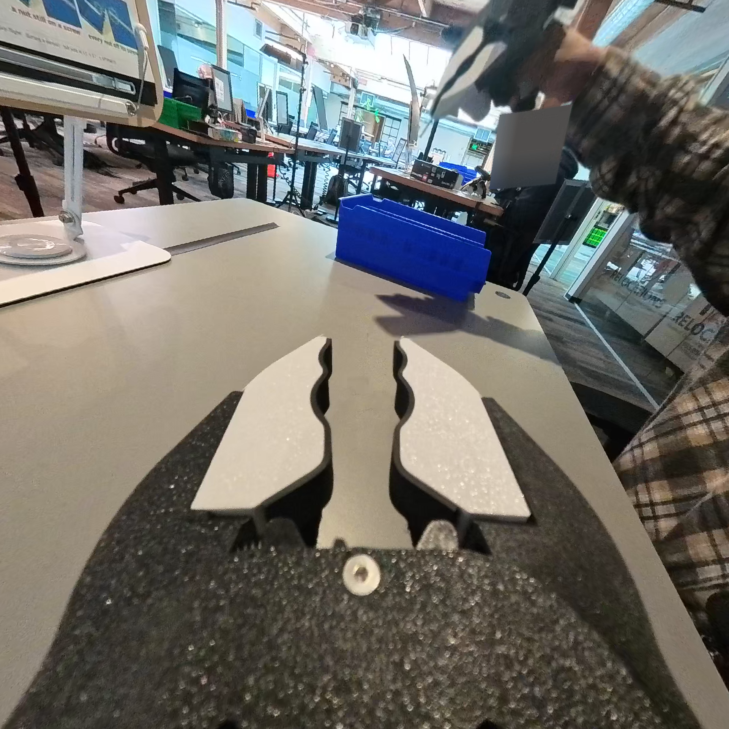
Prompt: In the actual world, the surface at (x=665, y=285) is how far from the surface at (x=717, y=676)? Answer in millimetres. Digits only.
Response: 3619

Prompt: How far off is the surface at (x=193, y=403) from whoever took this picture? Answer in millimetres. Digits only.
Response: 235

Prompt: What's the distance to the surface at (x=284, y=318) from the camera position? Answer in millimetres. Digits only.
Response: 370

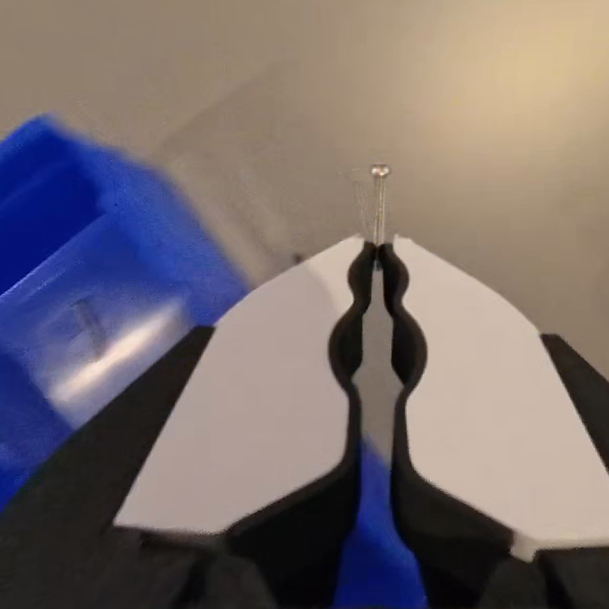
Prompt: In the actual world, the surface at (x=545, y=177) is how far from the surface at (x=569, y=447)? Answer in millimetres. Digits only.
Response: 238

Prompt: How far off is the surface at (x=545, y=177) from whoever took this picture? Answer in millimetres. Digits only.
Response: 270

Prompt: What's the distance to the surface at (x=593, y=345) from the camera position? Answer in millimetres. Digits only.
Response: 285

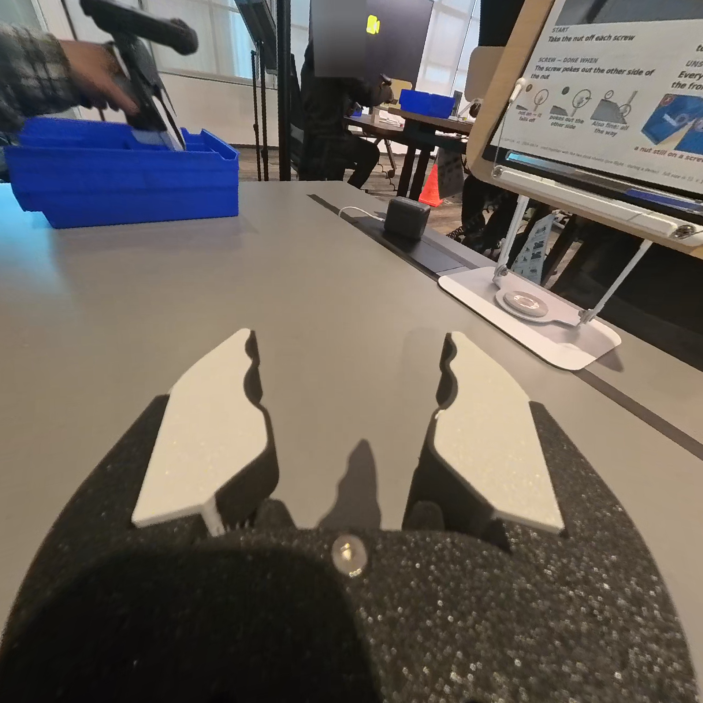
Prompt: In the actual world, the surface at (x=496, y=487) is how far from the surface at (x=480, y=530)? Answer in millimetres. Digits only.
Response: 9

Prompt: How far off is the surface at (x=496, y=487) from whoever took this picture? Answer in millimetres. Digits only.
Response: 64

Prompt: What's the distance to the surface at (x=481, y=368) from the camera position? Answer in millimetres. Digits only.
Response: 101

